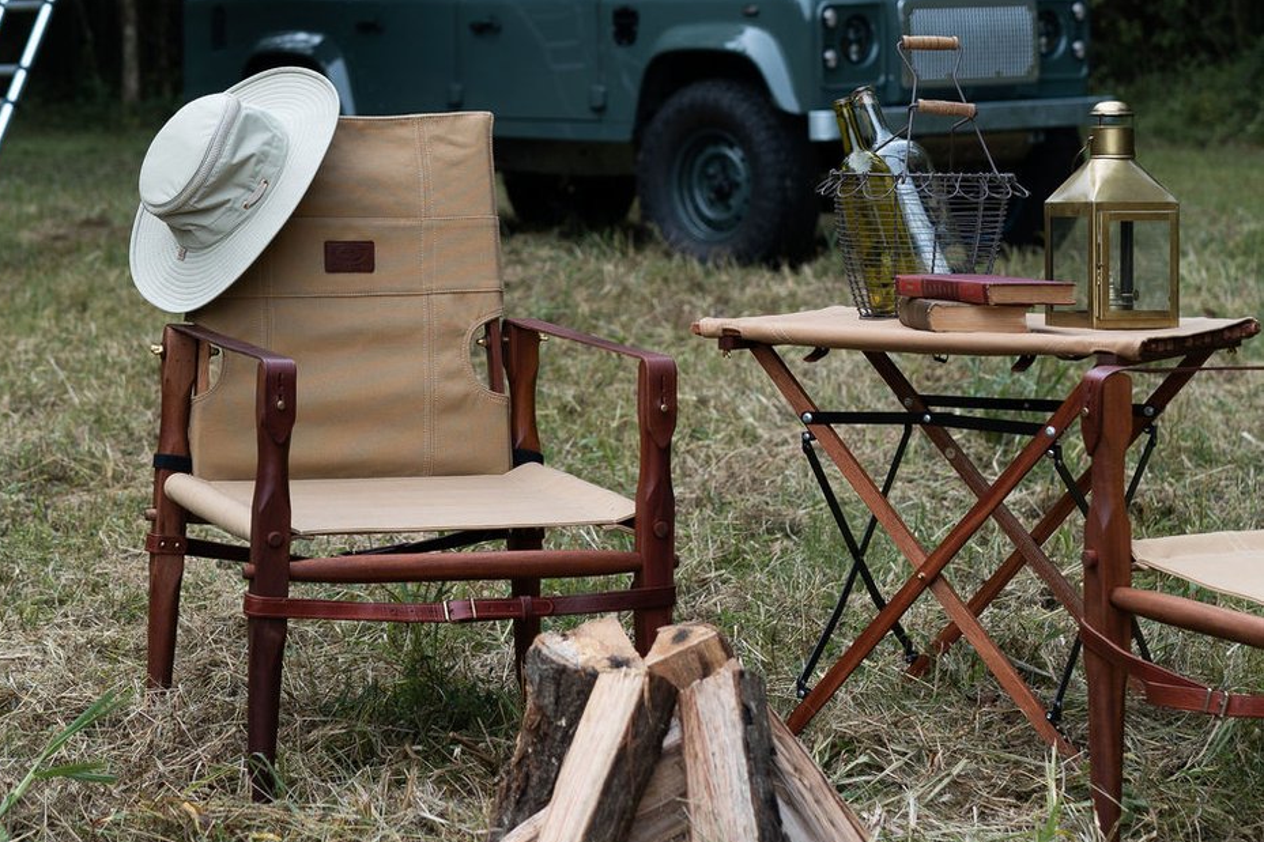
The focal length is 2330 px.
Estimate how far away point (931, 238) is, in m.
3.424
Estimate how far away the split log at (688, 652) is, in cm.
274.2
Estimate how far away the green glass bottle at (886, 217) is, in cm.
342.8
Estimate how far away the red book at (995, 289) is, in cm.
318.2
